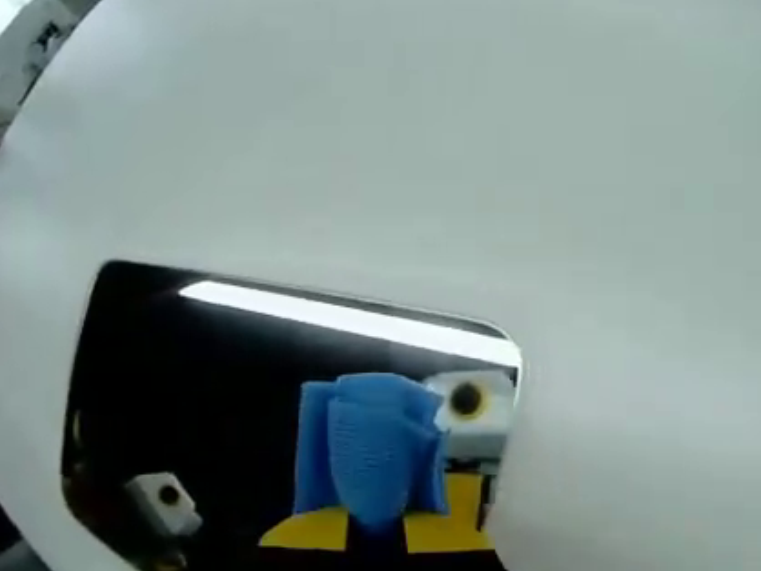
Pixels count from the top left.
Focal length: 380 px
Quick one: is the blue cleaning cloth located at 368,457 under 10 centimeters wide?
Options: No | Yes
Yes

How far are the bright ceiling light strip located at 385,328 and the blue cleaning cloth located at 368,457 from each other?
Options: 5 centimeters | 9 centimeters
5 centimeters

